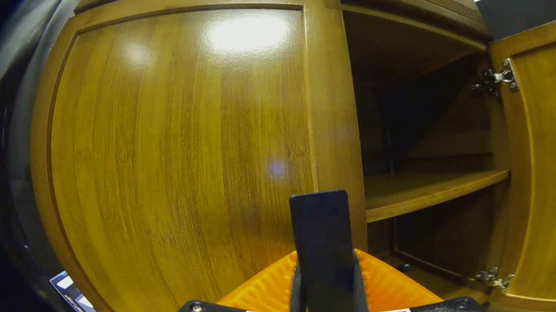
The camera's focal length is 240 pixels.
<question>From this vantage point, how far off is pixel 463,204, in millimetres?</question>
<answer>321 millimetres</answer>
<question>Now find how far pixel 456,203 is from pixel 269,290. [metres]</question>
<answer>0.409 metres</answer>
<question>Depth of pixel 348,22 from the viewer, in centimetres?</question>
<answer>19.7 centimetres</answer>
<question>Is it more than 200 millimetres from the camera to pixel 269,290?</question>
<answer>no</answer>
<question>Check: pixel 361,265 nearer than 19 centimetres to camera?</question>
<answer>yes</answer>
